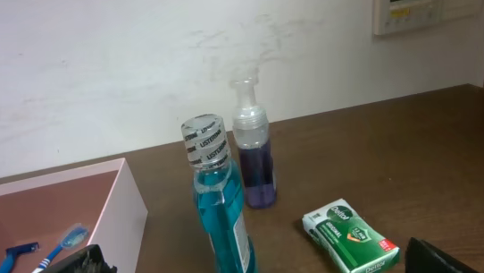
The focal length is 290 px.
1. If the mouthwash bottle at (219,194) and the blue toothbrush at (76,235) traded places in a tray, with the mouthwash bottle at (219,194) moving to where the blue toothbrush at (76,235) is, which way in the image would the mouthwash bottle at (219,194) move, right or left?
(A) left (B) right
A
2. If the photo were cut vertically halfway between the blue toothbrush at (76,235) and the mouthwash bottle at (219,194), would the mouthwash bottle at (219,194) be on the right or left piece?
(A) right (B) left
A
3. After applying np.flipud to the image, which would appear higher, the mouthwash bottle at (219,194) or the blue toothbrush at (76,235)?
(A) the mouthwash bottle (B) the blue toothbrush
B
